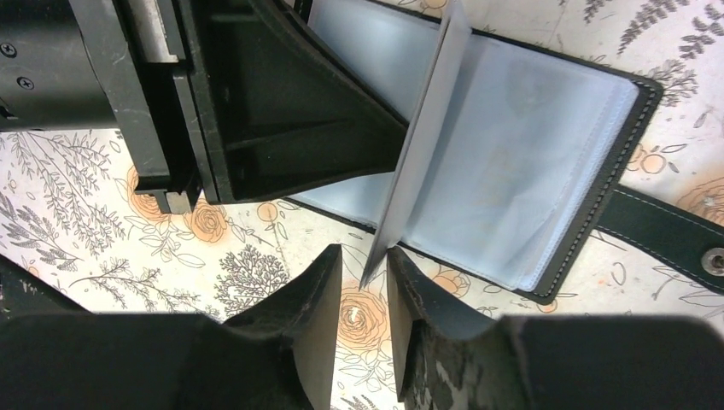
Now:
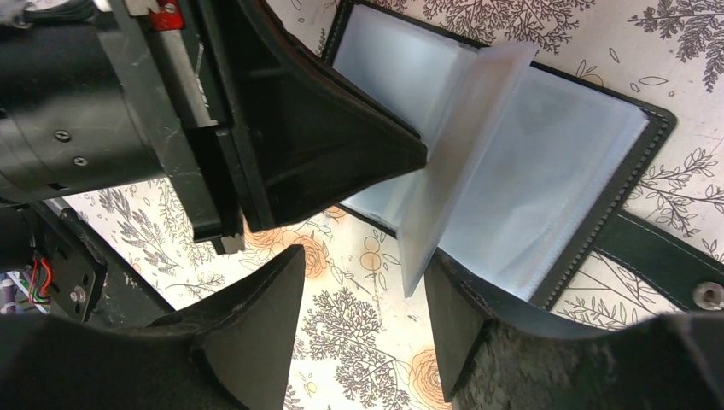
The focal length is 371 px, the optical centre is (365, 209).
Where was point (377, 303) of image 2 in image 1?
[281, 254]
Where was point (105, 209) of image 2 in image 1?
out of view
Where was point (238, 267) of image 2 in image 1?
[141, 247]
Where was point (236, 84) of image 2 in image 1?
moved
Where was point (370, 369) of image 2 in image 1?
hidden
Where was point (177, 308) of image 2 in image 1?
[85, 305]
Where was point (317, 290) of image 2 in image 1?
[222, 254]
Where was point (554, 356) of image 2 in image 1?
on the gripper
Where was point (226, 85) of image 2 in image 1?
moved
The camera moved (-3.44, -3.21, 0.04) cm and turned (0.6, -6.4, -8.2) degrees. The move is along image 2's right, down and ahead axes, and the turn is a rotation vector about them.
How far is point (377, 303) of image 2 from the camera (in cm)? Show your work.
Match in image 1: (281, 254)
Lens distortion: small
Corrected for the turn = (281, 254) rotated by (-0.6, 6.4, 8.2) degrees = (318, 248)
Parallax in x = 318 - 377 = -59 px
Pixels from centre = 318 - 365 = -47 px
Depth = (focal length · move right - pixels from centre · move ahead) / parallax = (371 · (-3.44) - (-47) · 0.04) / (-59) = (-1276.24 - (-1.88)) / (-59) = -1274.36 / (-59) = 21.6 cm
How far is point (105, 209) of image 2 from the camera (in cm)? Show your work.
Match in image 1: out of view, so can't triangulate
Depth ≈ 30.2 cm
